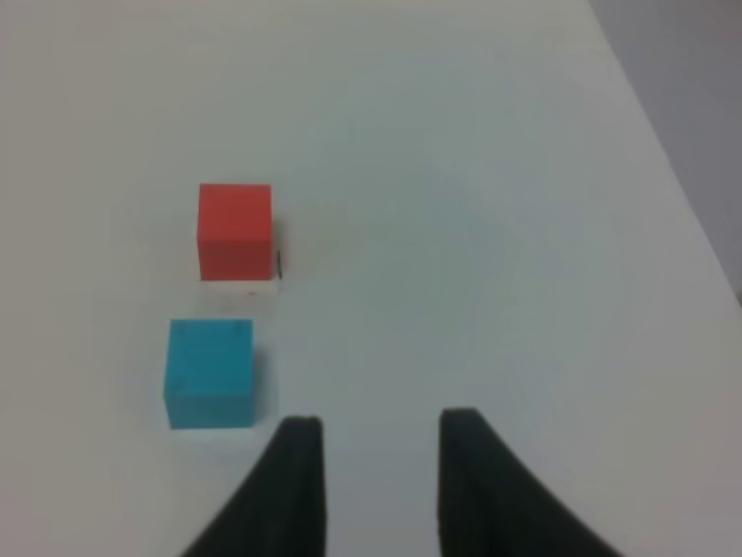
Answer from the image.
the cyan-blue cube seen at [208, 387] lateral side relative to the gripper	Left
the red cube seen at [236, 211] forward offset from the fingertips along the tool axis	11.7 in
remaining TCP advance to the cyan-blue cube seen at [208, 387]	8.1 in
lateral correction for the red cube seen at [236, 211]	Left
